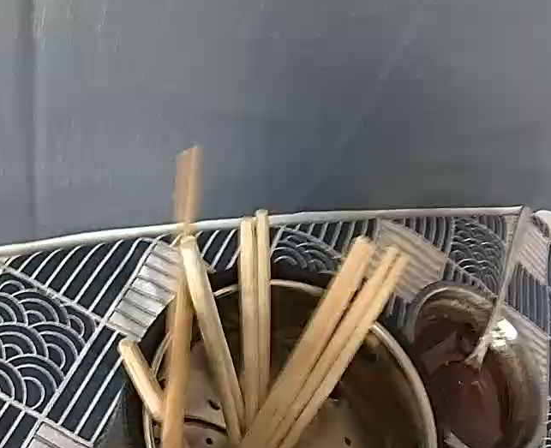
1. How far is the surface at (302, 424) from me, looking through this camera? A rough figure will do.
175 mm
2. Find the distance between the surface at (104, 50) and the camera. A rough figure will do.
223 mm
3. I'm trying to figure out if the surface at (526, 74) or the surface at (359, 378) is closer to the camera. Which?
the surface at (359, 378)
4. Which one's nearer, the surface at (486, 427) or the surface at (487, 233)?
the surface at (486, 427)
